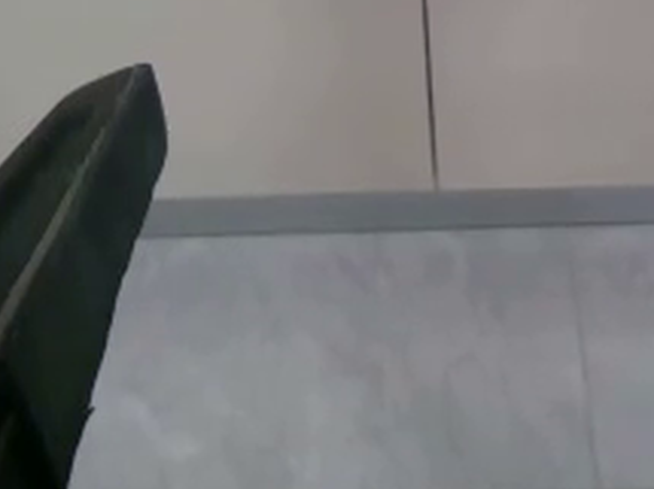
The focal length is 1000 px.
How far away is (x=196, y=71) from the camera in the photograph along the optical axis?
775 millimetres

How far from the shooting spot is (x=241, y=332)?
0.938 m

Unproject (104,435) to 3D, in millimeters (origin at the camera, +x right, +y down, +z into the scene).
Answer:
(-182, 158, 888)

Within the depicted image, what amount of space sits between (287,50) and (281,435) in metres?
0.328

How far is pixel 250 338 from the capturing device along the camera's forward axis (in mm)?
932

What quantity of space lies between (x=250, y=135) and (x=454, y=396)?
0.285 metres

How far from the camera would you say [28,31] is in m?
0.753

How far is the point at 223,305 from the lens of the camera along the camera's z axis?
0.956 metres

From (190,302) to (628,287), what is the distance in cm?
41.0

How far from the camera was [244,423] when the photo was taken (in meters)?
0.882

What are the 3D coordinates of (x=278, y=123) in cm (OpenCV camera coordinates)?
(-3.8, -10.1, 81.7)

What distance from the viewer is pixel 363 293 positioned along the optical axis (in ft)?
3.095

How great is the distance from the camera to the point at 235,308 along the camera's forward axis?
0.952 m

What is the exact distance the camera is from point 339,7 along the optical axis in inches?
28.44

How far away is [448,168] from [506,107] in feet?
0.277

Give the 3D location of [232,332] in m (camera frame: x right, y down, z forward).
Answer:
(-0.082, 0.078, 0.939)

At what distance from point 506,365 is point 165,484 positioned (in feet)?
0.990
